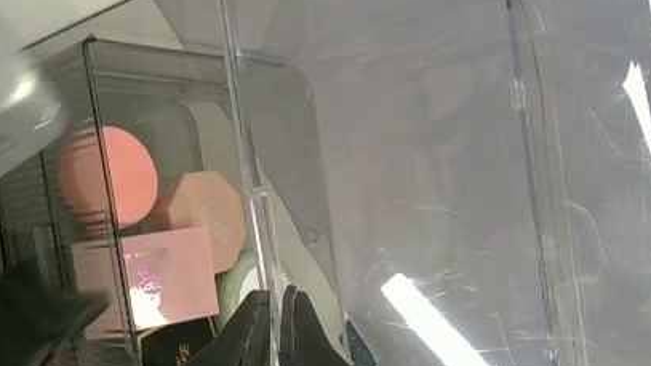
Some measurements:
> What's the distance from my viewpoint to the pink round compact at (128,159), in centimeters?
32.8 centimeters.
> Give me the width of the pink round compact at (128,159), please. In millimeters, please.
51 millimeters.
